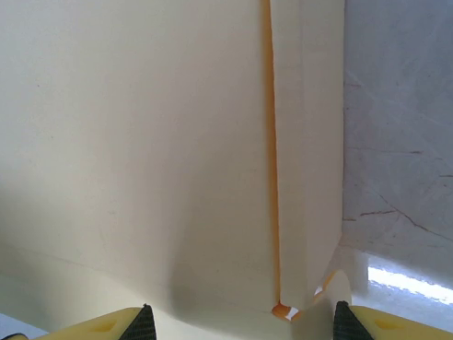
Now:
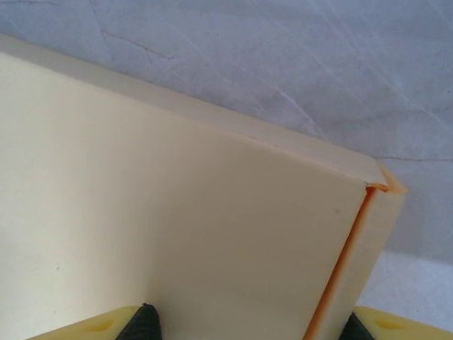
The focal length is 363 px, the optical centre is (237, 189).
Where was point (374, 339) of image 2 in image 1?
on the gripper
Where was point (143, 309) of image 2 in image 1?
on the gripper
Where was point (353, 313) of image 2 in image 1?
on the gripper
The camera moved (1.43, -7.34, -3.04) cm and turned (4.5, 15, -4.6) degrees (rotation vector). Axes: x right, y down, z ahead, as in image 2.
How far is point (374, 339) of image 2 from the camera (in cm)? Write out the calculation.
Match in image 1: it moves with the camera, so can't triangulate
Depth ≈ 7.0 cm
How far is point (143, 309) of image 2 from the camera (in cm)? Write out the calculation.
Match in image 1: it moves with the camera, so can't triangulate
Depth ≈ 8.7 cm
